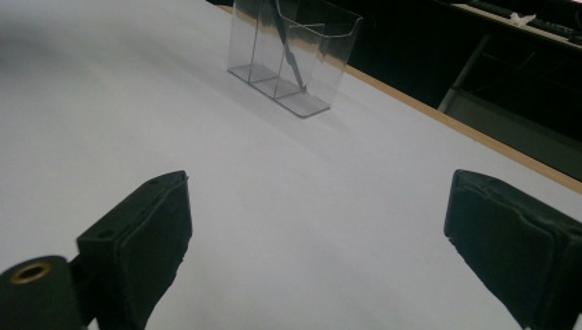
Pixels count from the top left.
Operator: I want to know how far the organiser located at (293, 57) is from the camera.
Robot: About 290 mm
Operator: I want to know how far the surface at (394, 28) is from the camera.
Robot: About 1663 mm
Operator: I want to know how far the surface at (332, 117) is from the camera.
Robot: About 336 mm
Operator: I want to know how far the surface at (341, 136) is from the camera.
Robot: About 306 mm
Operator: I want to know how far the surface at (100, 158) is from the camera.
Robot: About 205 mm
